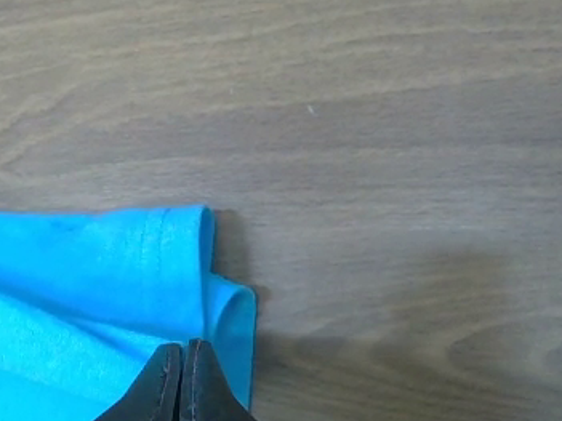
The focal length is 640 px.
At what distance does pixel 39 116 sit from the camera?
23.3 centimetres

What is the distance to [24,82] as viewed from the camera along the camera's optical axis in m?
0.24

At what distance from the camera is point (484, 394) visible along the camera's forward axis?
7.16 inches

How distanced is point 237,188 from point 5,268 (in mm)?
93

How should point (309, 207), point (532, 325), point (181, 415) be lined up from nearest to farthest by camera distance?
point (181, 415) < point (532, 325) < point (309, 207)

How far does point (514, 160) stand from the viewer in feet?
0.62

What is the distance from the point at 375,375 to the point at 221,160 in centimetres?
8.4

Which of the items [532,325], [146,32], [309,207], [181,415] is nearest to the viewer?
[181,415]

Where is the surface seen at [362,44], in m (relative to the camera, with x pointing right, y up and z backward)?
(0.025, 0.051, -0.206)

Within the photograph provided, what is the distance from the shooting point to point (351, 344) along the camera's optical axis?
0.632 ft

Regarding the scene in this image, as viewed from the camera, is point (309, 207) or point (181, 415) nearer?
point (181, 415)

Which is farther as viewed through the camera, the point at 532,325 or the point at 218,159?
the point at 218,159

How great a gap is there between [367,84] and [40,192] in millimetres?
121

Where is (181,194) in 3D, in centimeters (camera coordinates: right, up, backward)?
(-3.4, 0.5, -21.4)

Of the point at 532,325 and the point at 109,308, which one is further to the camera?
the point at 109,308

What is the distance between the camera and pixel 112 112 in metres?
0.23

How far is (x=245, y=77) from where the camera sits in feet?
0.70

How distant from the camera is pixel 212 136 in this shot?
0.703 feet

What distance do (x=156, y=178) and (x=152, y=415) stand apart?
5.22 inches

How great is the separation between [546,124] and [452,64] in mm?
32

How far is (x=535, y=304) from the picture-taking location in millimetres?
183

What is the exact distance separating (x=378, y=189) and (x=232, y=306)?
0.06m

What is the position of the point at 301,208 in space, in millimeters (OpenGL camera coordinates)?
(6, 0, -203)
